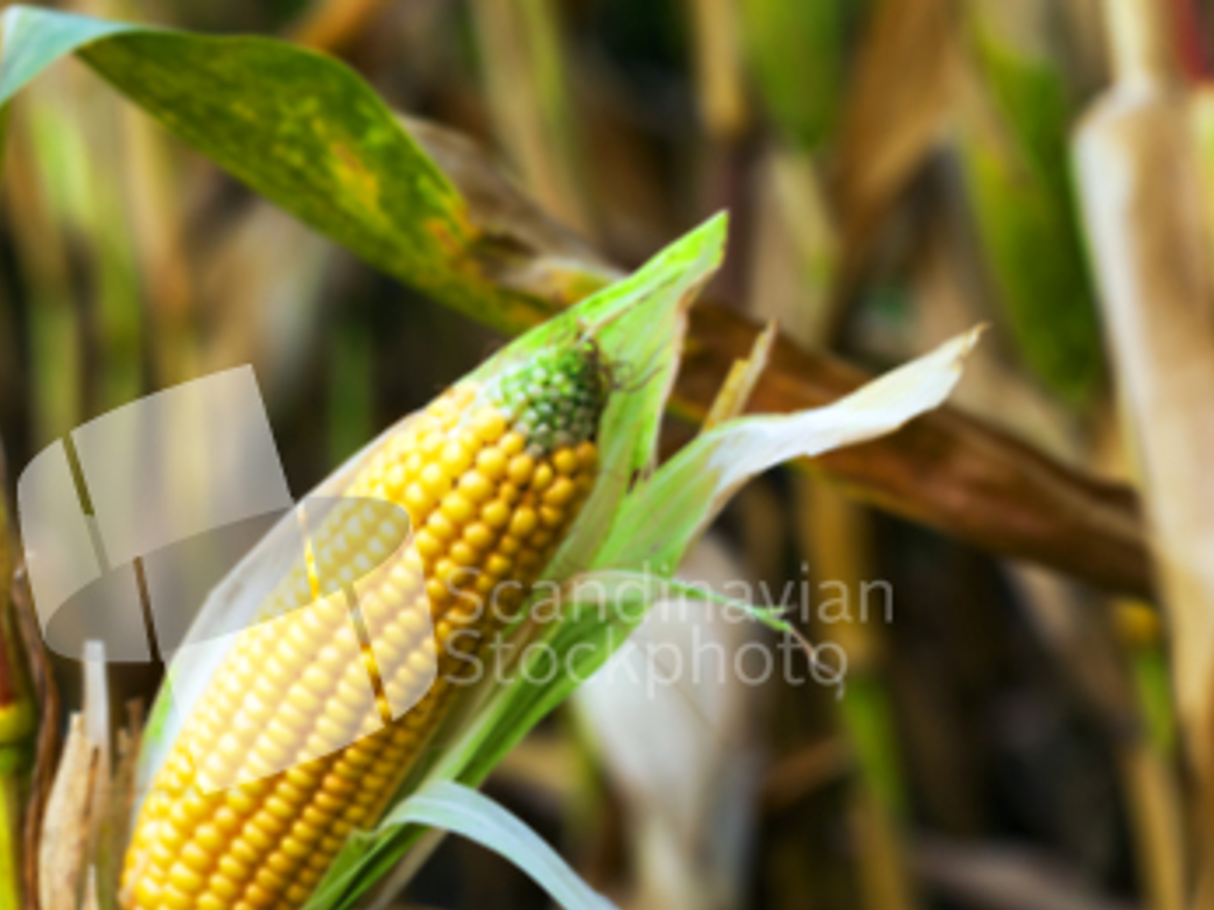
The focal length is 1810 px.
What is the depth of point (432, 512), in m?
0.372
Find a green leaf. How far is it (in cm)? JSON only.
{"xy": [505, 708], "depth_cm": 40.9}
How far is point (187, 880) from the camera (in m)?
0.395
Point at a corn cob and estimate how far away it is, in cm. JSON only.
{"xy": [302, 670], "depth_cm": 37.9}
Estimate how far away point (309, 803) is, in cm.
39.0
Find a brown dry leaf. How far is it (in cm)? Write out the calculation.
Pixel: (795, 379)
Edges: (411, 127), (1145, 575)
Apparent span = √((1145 - 411)² + (575 - 127)²) = 860 px
Actual span ≈ 24.0 cm
Depth = focal length × actual span / apparent span = 1810 × 24.0 / 860 = 50.5 cm
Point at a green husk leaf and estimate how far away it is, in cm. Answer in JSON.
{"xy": [586, 607], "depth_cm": 40.6}
